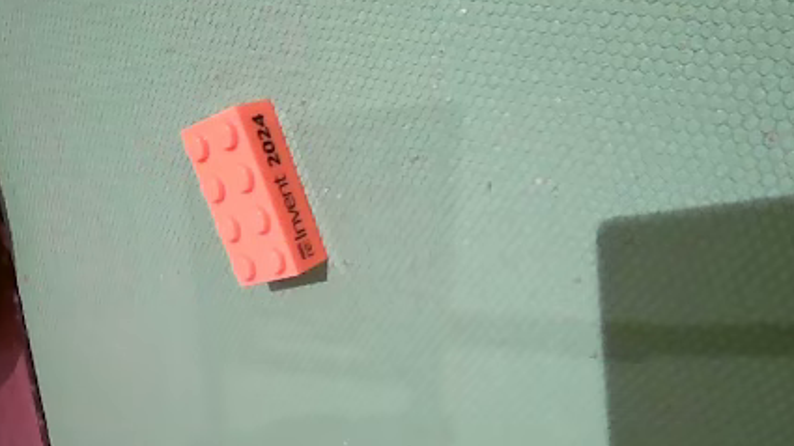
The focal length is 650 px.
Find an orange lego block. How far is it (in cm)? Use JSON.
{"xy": [236, 148], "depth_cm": 13.1}
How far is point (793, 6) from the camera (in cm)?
8.2
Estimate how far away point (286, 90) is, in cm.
13.2
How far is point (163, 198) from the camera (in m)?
0.166
